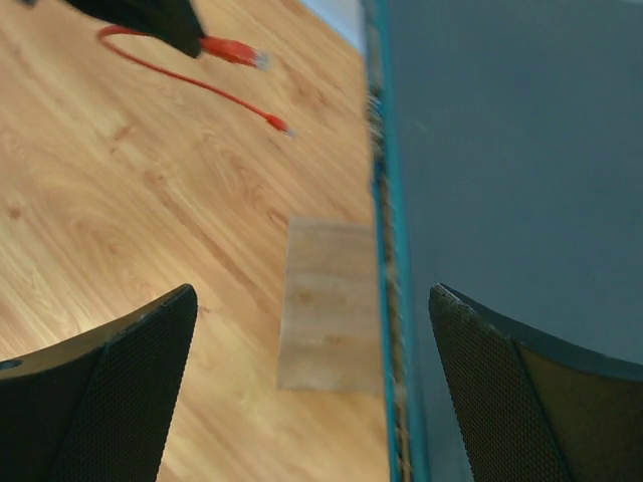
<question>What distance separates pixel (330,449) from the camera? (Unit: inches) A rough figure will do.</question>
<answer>18</answer>
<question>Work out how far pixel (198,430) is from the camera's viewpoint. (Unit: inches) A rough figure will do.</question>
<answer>17</answer>
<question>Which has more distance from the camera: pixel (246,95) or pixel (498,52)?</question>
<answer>pixel (246,95)</answer>
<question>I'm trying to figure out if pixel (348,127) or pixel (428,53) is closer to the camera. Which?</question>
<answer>pixel (428,53)</answer>
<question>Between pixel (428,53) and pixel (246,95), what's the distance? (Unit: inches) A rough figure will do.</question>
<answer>16</answer>
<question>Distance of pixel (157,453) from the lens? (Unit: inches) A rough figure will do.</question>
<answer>4</answer>
